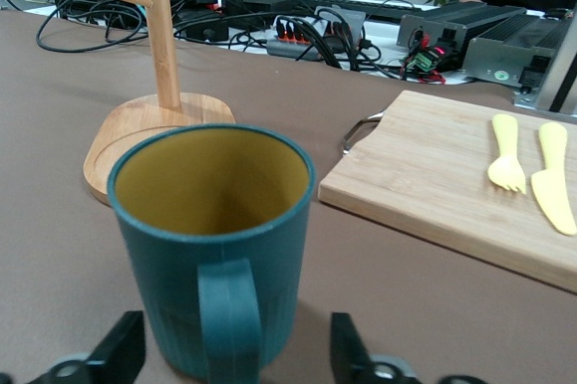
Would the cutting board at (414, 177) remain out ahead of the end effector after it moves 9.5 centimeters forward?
Yes
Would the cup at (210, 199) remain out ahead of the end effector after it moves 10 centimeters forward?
No
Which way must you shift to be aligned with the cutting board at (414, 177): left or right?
Right
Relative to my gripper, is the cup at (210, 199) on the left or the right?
Left
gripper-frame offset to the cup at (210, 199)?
1.7 centimeters left, 5.5 centimeters up and 4.9 centimeters forward
